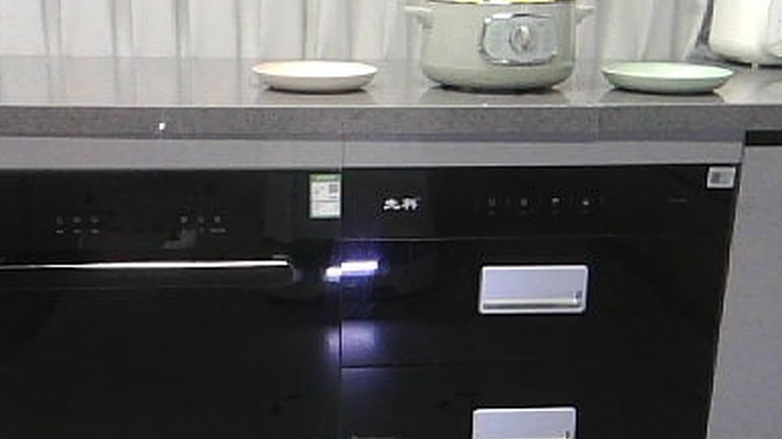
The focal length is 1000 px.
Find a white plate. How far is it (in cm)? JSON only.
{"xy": [647, 77], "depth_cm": 153.8}
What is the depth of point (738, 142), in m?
1.47
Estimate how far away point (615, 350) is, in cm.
155.7
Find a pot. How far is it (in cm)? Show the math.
Position in the image: (490, 47)
Edges: (423, 44), (572, 44)
Size in pixels = 572 − 423 = 149 px
Real size ≈ 22.6 cm
Distance = focal length × real size ÷ size in pixels = 1000 × 22.6 ÷ 149 = 151.7 cm
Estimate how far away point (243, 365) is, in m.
1.51
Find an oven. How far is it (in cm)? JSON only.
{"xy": [140, 336], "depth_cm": 148.5}
